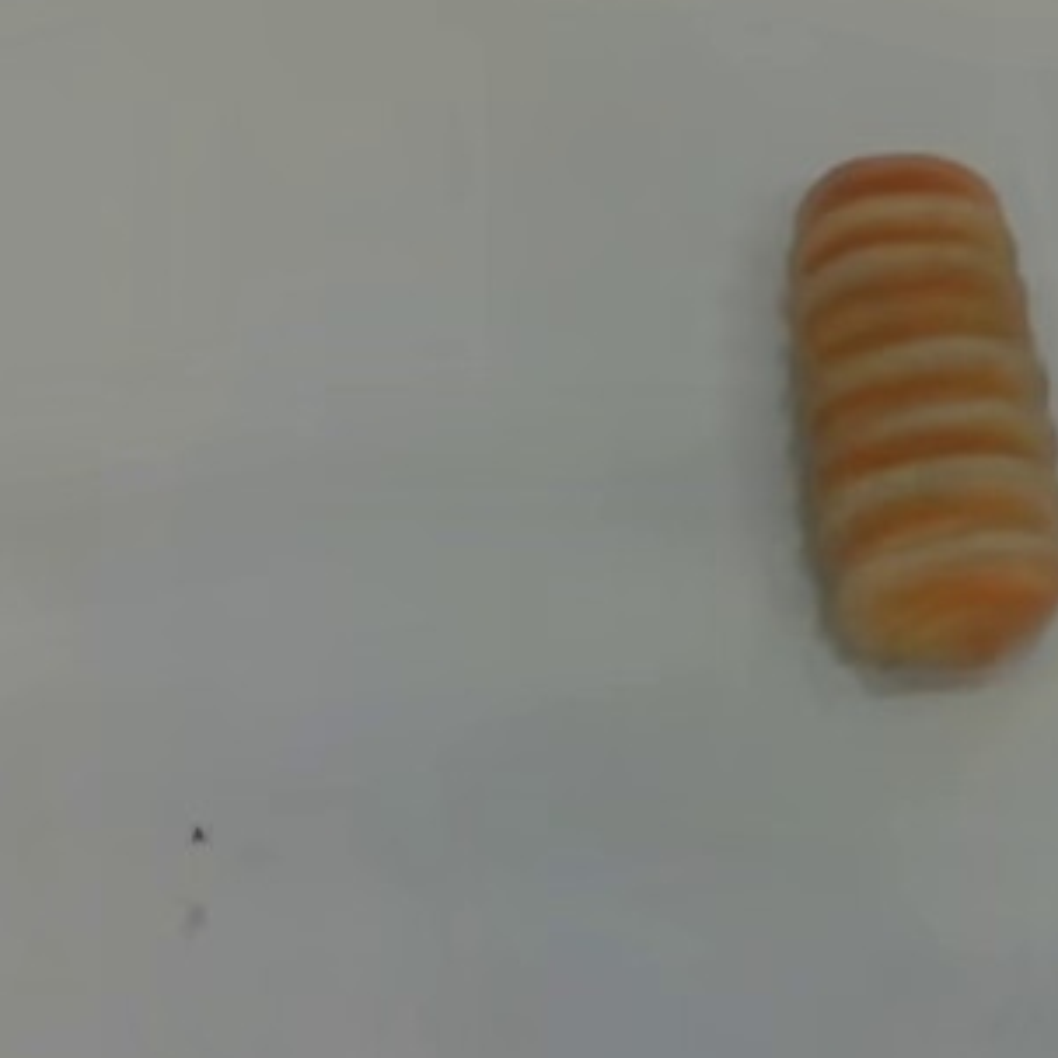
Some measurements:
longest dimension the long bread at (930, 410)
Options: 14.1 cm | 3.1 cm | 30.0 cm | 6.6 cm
14.1 cm
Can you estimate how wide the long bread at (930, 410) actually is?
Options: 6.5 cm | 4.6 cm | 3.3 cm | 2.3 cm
6.5 cm
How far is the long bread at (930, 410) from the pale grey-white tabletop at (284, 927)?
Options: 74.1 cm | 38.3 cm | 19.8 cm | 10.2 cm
19.8 cm
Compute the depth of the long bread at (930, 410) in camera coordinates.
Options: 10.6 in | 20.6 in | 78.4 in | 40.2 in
20.6 in
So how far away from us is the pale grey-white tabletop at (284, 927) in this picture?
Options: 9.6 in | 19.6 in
19.6 in
